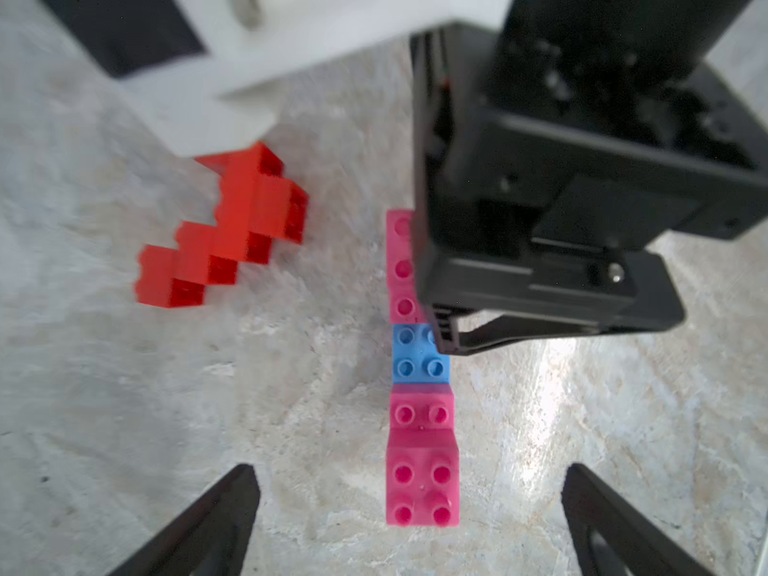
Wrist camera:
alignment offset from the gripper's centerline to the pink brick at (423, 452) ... right: 0.005m, down: 0.031m
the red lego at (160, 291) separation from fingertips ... 0.174m
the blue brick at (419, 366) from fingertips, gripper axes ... right: 0.004m, down: 0.022m, forward: 0.074m
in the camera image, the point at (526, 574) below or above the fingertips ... below
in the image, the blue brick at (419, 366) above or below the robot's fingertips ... above
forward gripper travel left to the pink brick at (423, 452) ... 0.032m
